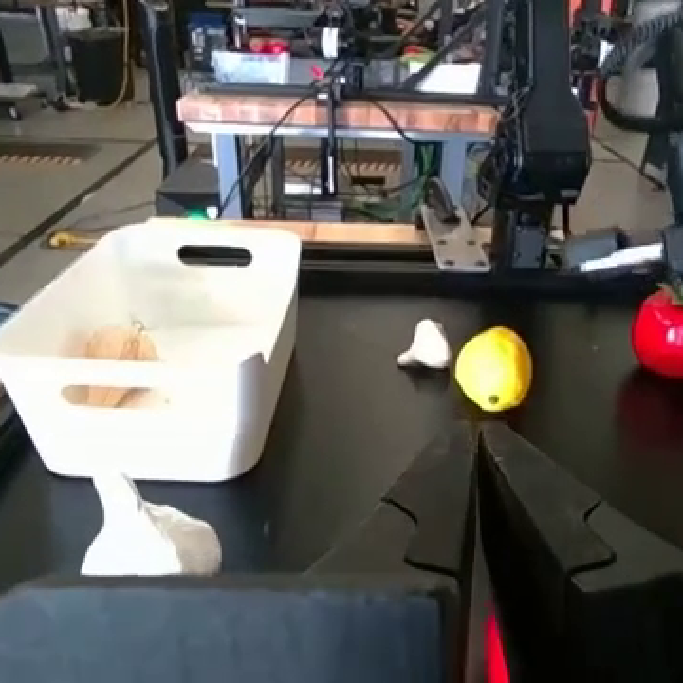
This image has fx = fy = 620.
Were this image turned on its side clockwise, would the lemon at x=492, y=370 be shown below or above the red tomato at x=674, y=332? Above.
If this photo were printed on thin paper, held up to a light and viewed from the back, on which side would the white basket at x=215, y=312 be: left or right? Right.
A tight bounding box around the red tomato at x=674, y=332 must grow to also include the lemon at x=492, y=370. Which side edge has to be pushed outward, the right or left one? Left.
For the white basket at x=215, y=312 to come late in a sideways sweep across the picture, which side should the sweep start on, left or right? Right.
